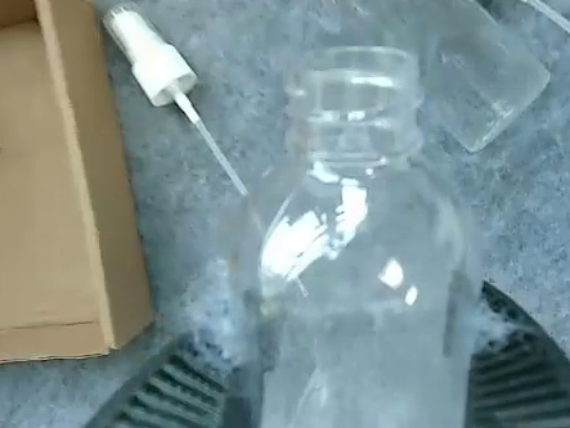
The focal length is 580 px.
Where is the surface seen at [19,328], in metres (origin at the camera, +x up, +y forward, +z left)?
(-0.059, 0.310, 0.136)

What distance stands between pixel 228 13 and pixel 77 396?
0.701 feet

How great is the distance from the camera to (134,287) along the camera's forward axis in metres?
0.280

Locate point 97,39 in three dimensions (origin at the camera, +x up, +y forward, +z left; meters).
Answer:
(0.081, 0.275, 0.086)

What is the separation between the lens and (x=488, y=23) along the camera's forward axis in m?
0.236

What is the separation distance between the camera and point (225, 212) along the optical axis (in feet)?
0.921

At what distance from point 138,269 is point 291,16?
0.454ft

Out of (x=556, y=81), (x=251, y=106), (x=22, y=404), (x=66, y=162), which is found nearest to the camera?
(x=556, y=81)

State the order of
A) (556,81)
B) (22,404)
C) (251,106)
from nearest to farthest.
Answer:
(556,81)
(251,106)
(22,404)

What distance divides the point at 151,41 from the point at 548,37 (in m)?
0.168

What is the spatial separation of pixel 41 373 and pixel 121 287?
0.094 metres

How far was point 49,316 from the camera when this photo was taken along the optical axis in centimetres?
31.1

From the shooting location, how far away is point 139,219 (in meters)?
0.292

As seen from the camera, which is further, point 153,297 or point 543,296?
point 153,297

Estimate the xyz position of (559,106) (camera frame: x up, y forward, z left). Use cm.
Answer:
(4.5, 23.5, -11.4)

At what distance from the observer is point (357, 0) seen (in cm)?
24.8

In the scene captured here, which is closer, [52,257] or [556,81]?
[556,81]

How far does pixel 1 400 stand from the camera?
33.4 cm

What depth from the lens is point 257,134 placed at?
0.886 ft

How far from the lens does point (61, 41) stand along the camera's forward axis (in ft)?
0.818

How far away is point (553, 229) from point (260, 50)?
15.1 centimetres

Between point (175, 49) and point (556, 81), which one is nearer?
point (556, 81)

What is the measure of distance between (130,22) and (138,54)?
15 millimetres
